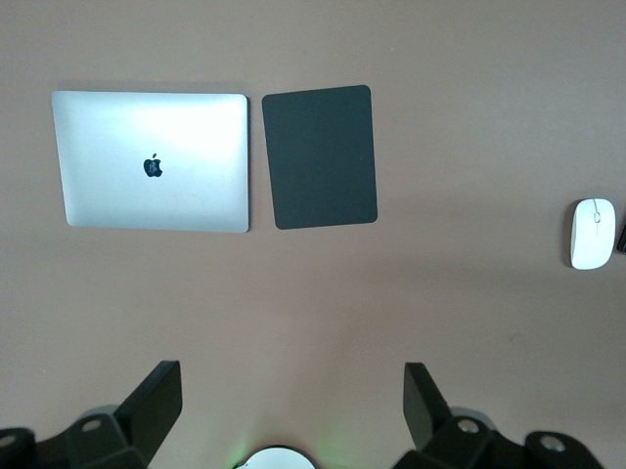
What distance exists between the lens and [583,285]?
0.61 m

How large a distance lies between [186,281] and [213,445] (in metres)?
0.33

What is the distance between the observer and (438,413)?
11.5cm

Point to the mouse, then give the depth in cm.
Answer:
(594, 234), 57.1 cm

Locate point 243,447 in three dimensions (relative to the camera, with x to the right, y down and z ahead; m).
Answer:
(-0.139, 0.399, 0.716)

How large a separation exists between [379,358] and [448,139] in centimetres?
38.1

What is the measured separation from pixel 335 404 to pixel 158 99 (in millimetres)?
593

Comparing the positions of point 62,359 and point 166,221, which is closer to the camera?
point 166,221

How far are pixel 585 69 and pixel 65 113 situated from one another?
783mm

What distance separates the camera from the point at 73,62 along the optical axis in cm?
57.4

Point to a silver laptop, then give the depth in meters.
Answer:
(152, 161), 0.594 meters

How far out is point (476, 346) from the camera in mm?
647

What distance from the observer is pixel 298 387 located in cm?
68.2

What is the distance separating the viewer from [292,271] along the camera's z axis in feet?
2.08

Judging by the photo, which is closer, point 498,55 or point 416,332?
point 498,55

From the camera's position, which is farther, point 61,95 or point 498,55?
point 61,95

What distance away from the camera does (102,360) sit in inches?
27.10

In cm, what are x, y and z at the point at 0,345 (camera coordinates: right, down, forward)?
(-58.0, 19.6, 69.2)

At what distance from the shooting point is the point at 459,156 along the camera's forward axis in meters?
0.58
